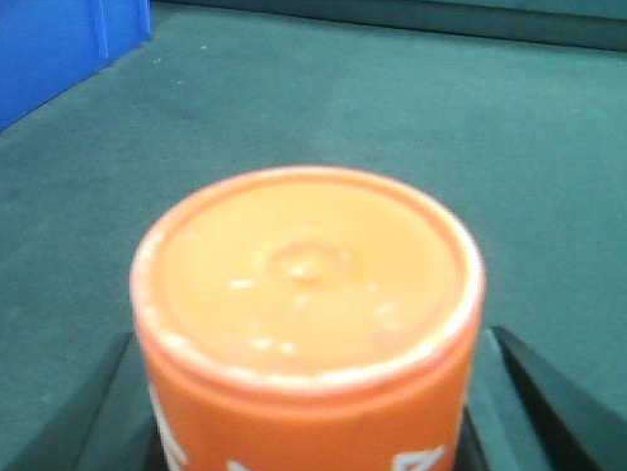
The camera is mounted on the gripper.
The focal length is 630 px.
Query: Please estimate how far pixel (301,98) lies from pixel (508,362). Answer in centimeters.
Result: 59.0 cm
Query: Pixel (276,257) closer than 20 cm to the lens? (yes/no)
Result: yes
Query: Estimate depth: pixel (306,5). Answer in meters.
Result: 0.888 m
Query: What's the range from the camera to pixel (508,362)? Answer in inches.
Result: 3.8 in
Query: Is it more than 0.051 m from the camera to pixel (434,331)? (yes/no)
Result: yes
